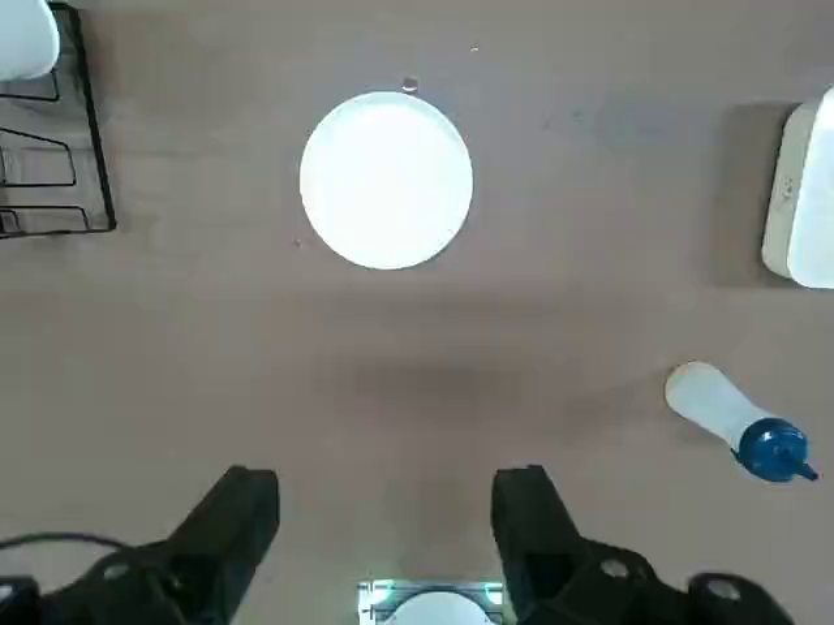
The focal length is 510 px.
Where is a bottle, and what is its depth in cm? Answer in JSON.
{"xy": [765, 443], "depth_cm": 45.8}
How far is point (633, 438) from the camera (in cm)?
63.1
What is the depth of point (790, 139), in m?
0.519
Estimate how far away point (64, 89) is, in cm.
53.4
